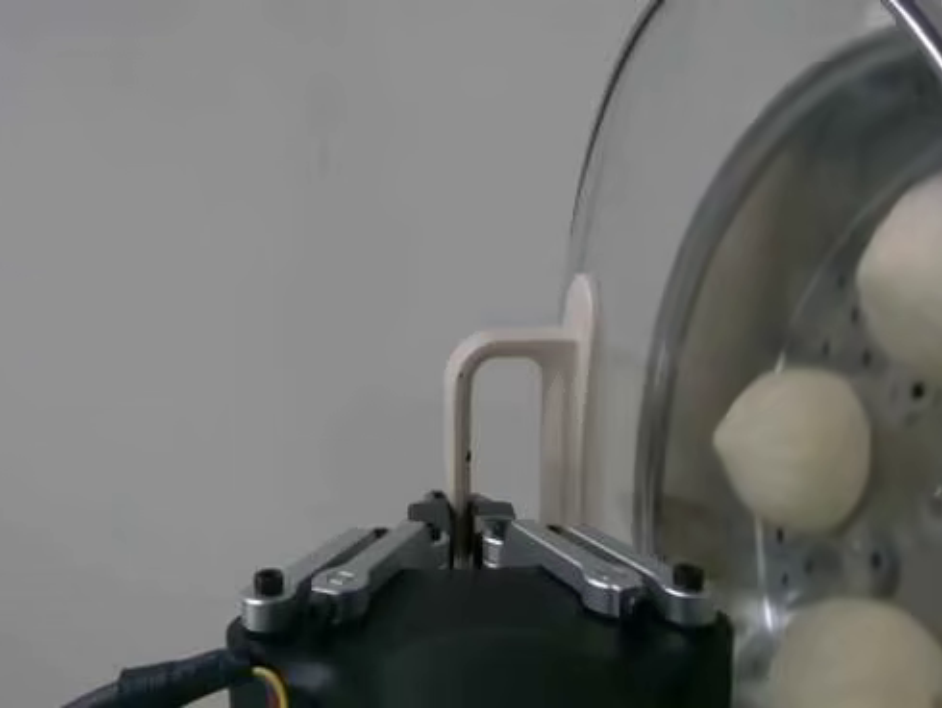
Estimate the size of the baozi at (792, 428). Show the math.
Real span ~ 7.6 cm
Edges: (792, 368), (792, 531)
Apparent span = 531 - 368 = 163 px
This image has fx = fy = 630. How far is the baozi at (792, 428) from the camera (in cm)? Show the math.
Distance from the camera = focal length * real span / apparent span = 630 * 7.6 / 163 = 29.4 cm
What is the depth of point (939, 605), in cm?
23.3
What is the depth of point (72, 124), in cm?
49.5
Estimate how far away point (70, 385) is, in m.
0.52
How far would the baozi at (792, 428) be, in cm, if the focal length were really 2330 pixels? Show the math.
Distance from the camera = focal length * real span / apparent span = 2330 * 7.6 / 163 = 108.6 cm
